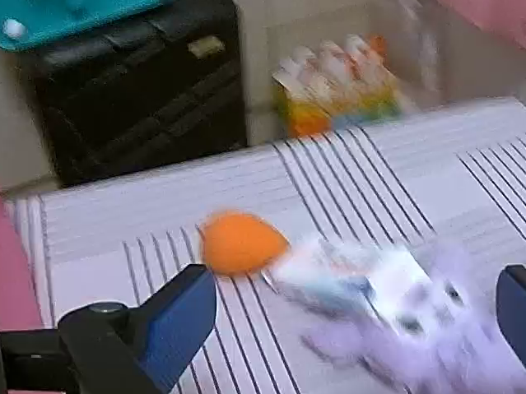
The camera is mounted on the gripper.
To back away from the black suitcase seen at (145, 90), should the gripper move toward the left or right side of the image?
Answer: right
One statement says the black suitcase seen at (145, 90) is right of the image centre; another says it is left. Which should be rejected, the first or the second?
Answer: the first
